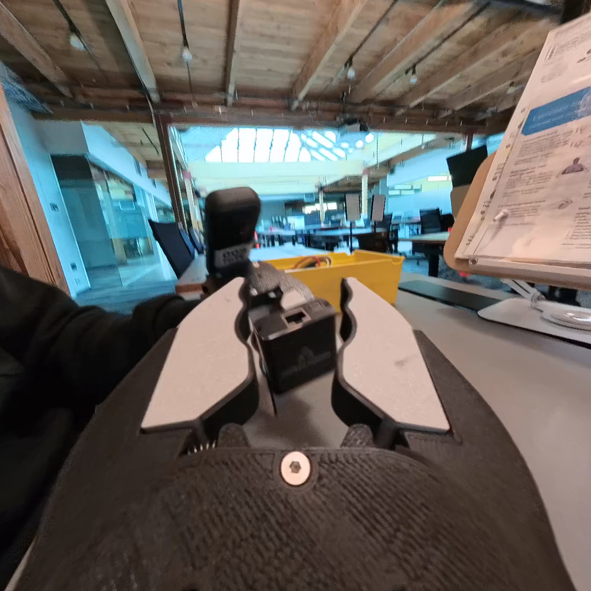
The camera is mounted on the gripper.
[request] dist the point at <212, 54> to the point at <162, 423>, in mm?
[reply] Around 5188 millimetres, point to point.
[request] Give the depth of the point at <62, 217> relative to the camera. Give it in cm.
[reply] 420.8 centimetres from the camera.
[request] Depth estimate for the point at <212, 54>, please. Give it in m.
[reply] 3.636 metres, roughly.
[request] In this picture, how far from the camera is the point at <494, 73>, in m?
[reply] I'd say 4.632 metres.
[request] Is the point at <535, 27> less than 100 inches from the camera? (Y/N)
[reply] N
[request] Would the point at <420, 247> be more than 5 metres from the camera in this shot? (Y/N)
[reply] N
